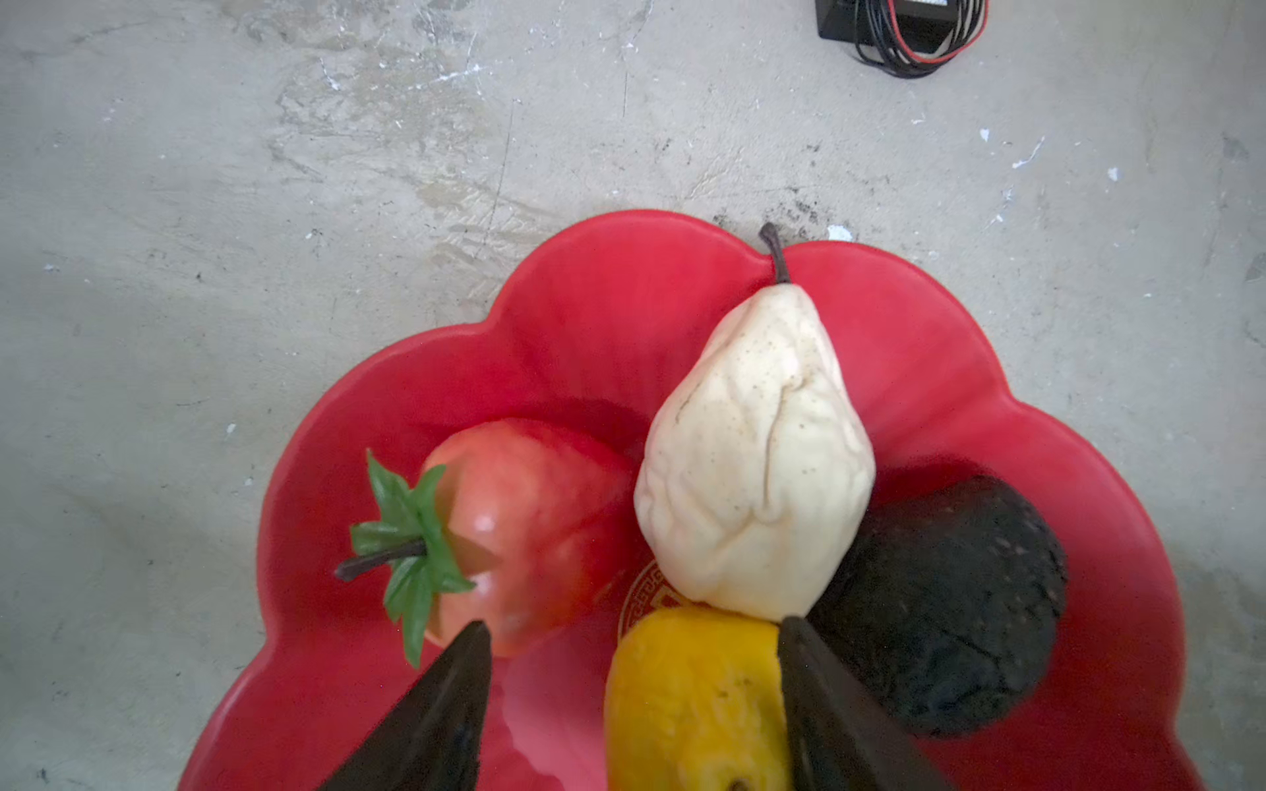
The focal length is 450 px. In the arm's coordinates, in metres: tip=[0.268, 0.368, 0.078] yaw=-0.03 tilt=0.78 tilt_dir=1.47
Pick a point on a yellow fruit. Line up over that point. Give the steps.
Yellow fruit: at (691, 699)
Going straight down, the gripper lands at: (622, 634)
Gap right in the picture ≈ 0.012 m
Gap up in the picture ≈ -0.009 m
Picture right, in the arm's axes = (cos(yaw), sin(yaw)) = (cos(-0.03), sin(-0.03)) = (1.000, -0.030)
Picture up, in the arm's axes = (-sin(yaw), cos(yaw)) = (0.030, 1.000)
Move = gap right · picture right + gap up · picture up = 0.012 · (1.000, -0.030) + (-0.009) · (0.030, 1.000) = (0.012, -0.009) m
New position = tip + move = (0.268, 0.368) + (0.012, -0.009) = (0.280, 0.359) m
Length of the move = √(0.012² + (-0.009)²) = 0.015 m
Lined up before moving (within 0.02 m)? 0.015 < 0.02, so yes
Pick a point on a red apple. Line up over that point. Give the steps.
Red apple: at (541, 521)
Going straight down, the gripper lands at: (622, 634)
Gap right in the picture ≈ -0.021 m
Gap up in the picture ≈ 0.025 m
Picture right, in the arm's axes = (cos(yaw), sin(yaw)) = (cos(-0.03), sin(-0.03)) = (1.000, -0.030)
Picture up, in the arm's axes = (-sin(yaw), cos(yaw)) = (0.030, 1.000)
Move = gap right · picture right + gap up · picture up = -0.021 · (1.000, -0.030) + 0.025 · (0.030, 1.000) = (-0.020, 0.026) m
New position = tip + move = (0.268, 0.368) + (-0.020, 0.026) = (0.248, 0.394) m
Length of the move = √((-0.020)² + 0.026²) = 0.033 m
Lined up before moving (within 0.02 m)? 0.033 ≥ 0.02, so no
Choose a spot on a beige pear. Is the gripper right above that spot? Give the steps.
Beige pear: at (753, 465)
Going straight down, the gripper lands at: (622, 634)
Gap right in the picture ≈ 0.031 m
Gap up in the picture ≈ 0.037 m
Picture right, in the arm's axes = (cos(yaw), sin(yaw)) = (cos(-0.03), sin(-0.03)) = (1.000, -0.030)
Picture up, in the arm's axes = (-sin(yaw), cos(yaw)) = (0.030, 1.000)
Move = gap right · picture right + gap up · picture up = 0.031 · (1.000, -0.030) + 0.037 · (0.030, 1.000) = (0.032, 0.036) m
New position = tip + move = (0.268, 0.368) + (0.032, 0.036) = (0.300, 0.404) m
Length of the move = √(0.032² + 0.036²) = 0.048 m
Lined up (within 0.02 m)? 0.048 ≥ 0.02, so no
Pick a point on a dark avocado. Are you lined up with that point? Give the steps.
Dark avocado: at (960, 602)
Going straight down, the gripper lands at: (622, 634)
Gap right in the picture ≈ 0.085 m
Gap up in the picture ≈ 0.007 m
Picture right, in the arm's axes = (cos(yaw), sin(yaw)) = (cos(-0.03), sin(-0.03)) = (1.000, -0.030)
Picture up, in the arm's axes = (-sin(yaw), cos(yaw)) = (0.030, 1.000)
Move = gap right · picture right + gap up · picture up = 0.085 · (1.000, -0.030) + 0.007 · (0.030, 1.000) = (0.085, 0.004) m
New position = tip + move = (0.268, 0.368) + (0.085, 0.004) = (0.353, 0.372) m
Length of the move = √(0.085² + 0.004²) = 0.085 m
Lined up (within 0.02 m)? 0.085 ≥ 0.02, so no
